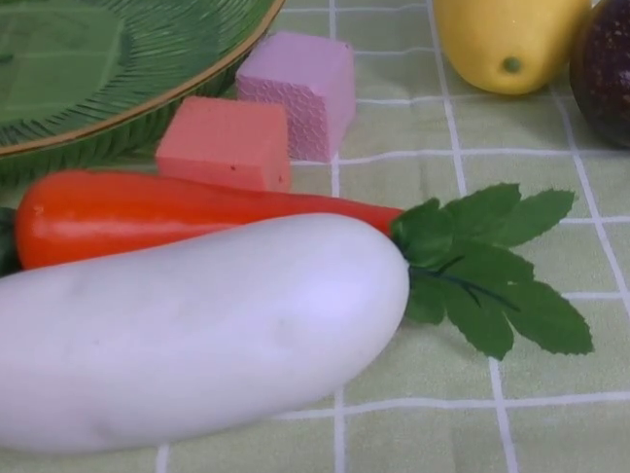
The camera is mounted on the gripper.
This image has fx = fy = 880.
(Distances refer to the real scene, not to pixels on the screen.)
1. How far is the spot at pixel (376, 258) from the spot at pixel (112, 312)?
Approx. 70 millimetres
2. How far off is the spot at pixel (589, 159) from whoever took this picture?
Approx. 337 millimetres
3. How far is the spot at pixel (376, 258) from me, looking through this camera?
Approx. 246 millimetres
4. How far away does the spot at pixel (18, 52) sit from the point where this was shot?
Approx. 418 millimetres
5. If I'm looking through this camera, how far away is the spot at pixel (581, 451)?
Approx. 243 millimetres
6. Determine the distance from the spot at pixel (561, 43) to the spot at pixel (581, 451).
Approx. 175 millimetres
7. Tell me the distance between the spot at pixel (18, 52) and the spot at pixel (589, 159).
Approx. 257 millimetres
